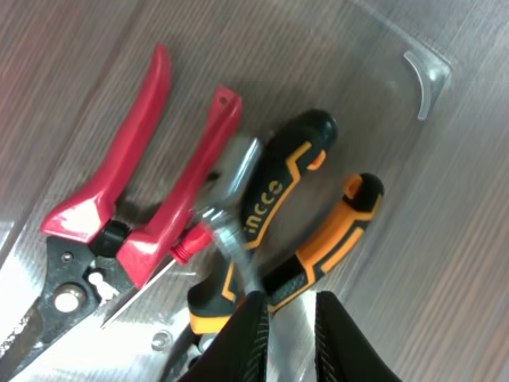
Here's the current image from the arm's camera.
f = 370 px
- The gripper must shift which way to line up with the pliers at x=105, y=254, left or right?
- left
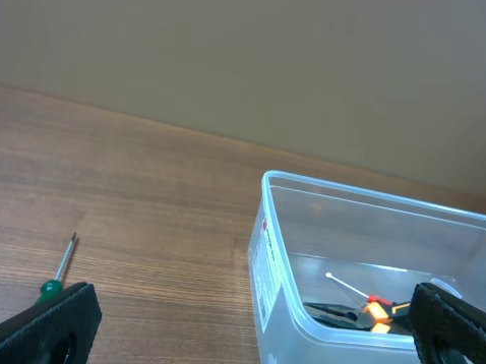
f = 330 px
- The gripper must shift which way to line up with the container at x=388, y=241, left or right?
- right
